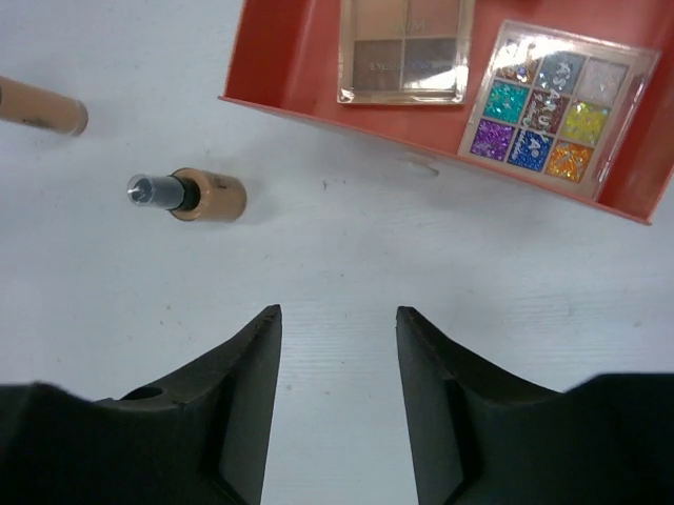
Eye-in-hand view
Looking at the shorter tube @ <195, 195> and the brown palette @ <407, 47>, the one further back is the shorter tube.
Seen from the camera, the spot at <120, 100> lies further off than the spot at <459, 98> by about 13 cm.
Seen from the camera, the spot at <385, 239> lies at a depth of 30 cm.
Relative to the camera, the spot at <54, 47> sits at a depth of 36 cm.
